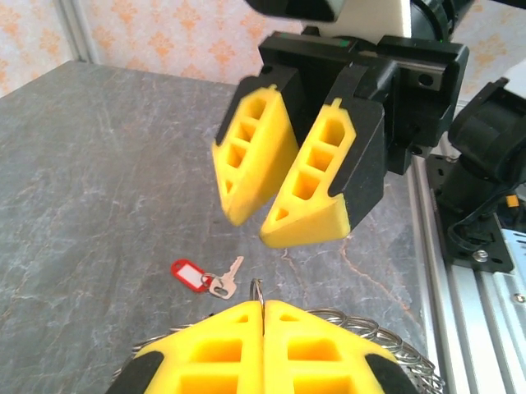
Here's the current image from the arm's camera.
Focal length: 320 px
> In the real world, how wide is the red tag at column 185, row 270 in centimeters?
2.1
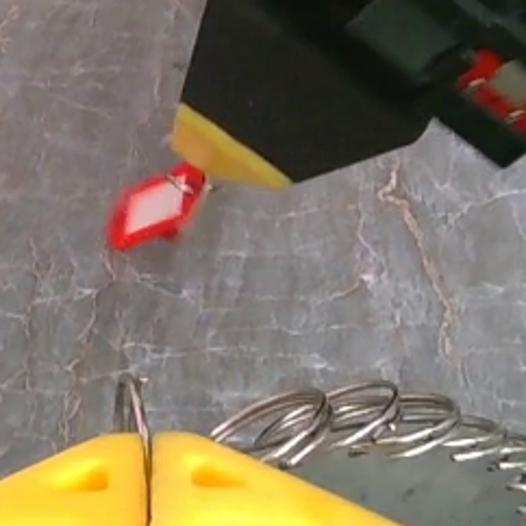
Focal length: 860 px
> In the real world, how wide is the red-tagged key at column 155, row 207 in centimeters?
2.0
